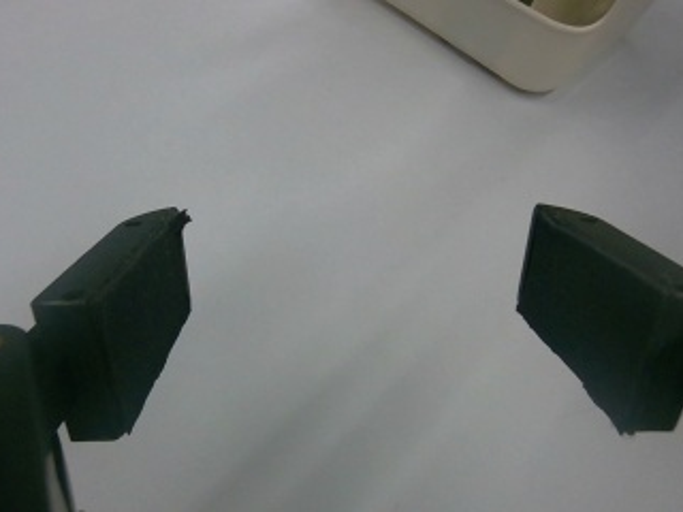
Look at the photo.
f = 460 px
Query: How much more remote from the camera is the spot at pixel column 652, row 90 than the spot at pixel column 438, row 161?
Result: about 58 millimetres
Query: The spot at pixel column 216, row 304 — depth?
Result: about 194 millimetres
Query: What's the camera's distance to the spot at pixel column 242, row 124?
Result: about 250 millimetres
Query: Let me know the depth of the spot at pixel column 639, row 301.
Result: about 76 millimetres
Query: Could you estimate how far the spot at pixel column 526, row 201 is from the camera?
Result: about 246 millimetres
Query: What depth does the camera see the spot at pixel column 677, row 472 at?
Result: about 183 millimetres
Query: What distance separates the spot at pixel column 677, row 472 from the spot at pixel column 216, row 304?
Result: about 194 millimetres
